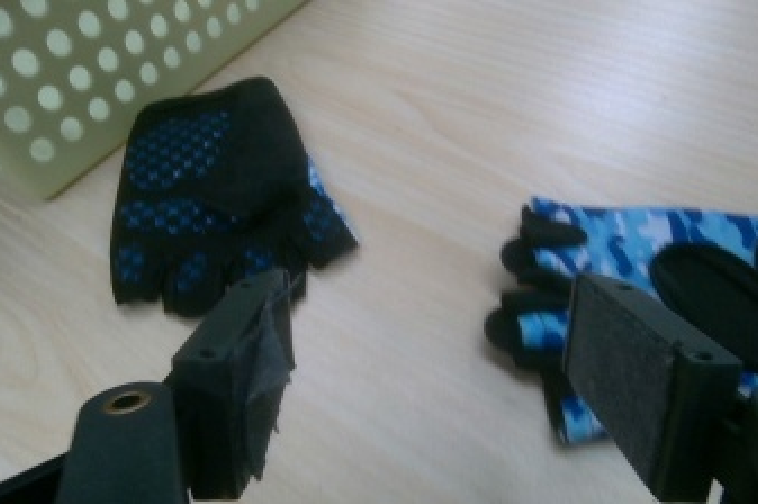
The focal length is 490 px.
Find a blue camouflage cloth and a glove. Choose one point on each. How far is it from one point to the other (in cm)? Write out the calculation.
Blue camouflage cloth: pixel (630, 230), depth ≈ 17.3 cm
Glove: pixel (228, 214), depth ≈ 18.9 cm
Difference in the image plane ≈ 14.8 cm
Depth difference = 18.9 - 17.3 = 1.6 cm
Total distance = √(difference in the image plane² + depth difference²) = √(14.8² + 1.6²) = 14.9 cm
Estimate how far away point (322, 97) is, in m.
0.25
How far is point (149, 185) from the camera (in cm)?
20.0
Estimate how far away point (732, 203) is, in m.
0.19
